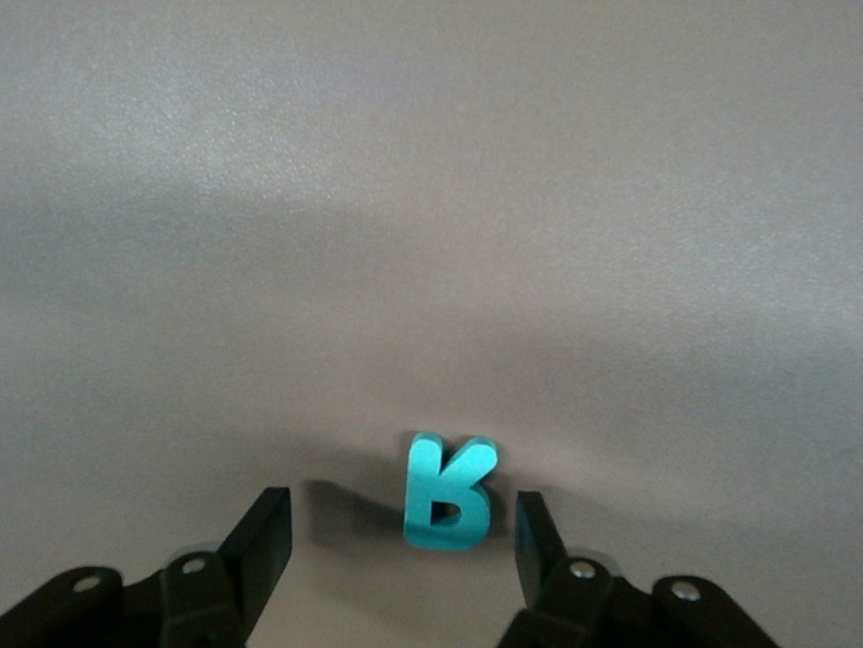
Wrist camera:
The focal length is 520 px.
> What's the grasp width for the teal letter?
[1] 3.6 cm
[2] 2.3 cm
[2] 2.3 cm
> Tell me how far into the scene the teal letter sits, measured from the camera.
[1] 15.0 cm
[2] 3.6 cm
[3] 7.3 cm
[1] 15.0 cm
